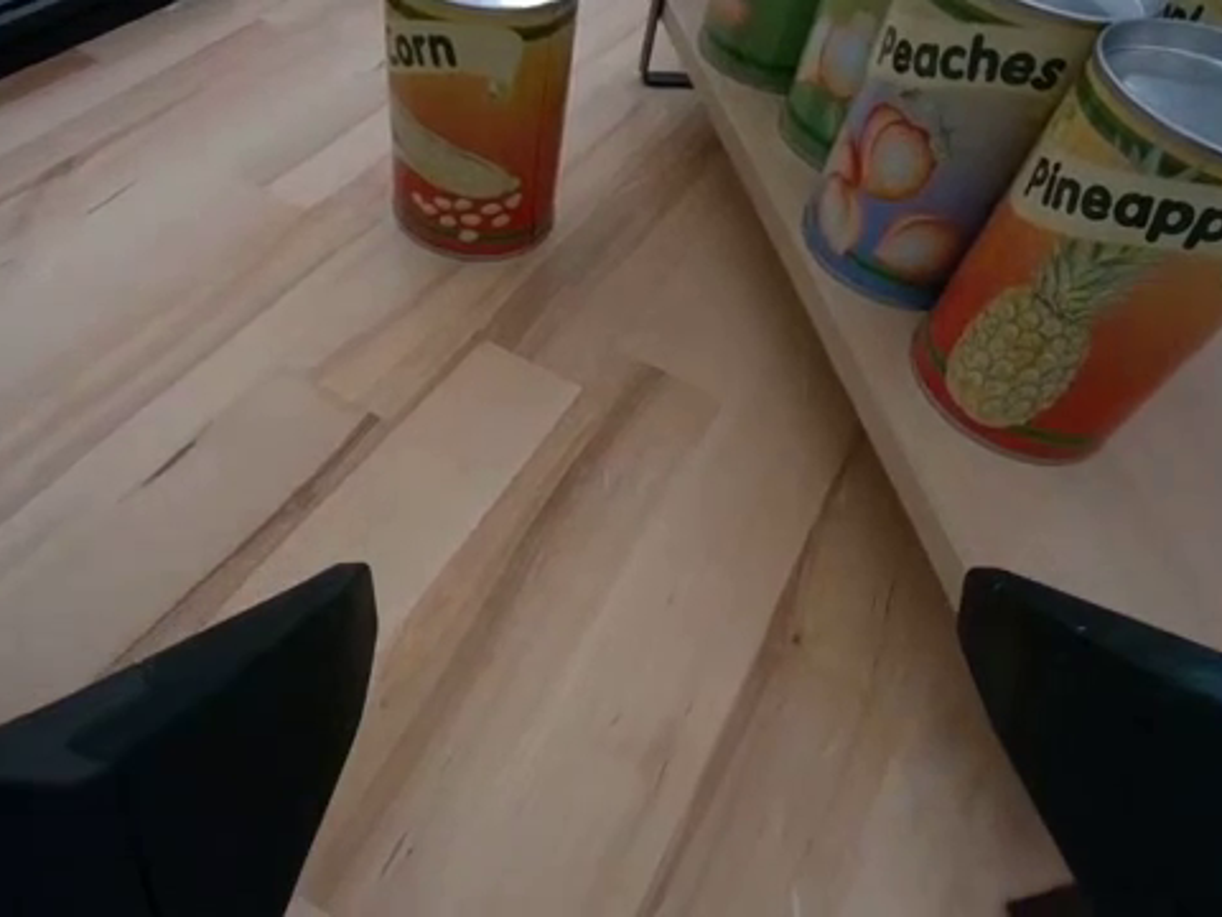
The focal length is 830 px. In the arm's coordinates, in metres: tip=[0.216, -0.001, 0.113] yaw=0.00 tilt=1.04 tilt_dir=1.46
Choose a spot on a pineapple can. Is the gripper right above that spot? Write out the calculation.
Pineapple can: pixel (1210, 149)
Where the gripper would land: (555, 858)
Error right in the picture: about 0.114 m
Error up in the picture: about 0.107 m
Picture right, in the arm's axes = (cos(yaw), sin(yaw)) = (cos(0.00), sin(0.00)) = (1.000, 0.000)
Picture up, in the arm's axes = (-sin(yaw), cos(yaw)) = (0.000, 1.000)
Move = error right * picture right + error up * picture up = 0.114 * (1.000, 0.000) + 0.107 * (0.000, 1.000) = (0.114, 0.107) m
Target = tip + move = (0.216, -0.001) + (0.114, 0.107) = (0.330, 0.106) m
Distance to move = sqrt(0.114^2 + 0.107^2) = 0.156 m
Lined up (within 0.02 m)? 0.156 >= 0.02, so no
